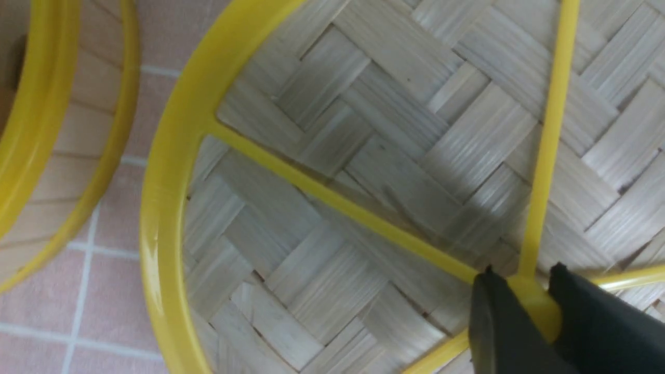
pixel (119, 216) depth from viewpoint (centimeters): 21.6
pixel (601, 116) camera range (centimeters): 15.2
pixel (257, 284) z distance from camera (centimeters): 17.1
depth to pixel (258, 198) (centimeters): 17.1
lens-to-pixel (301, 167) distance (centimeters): 16.8
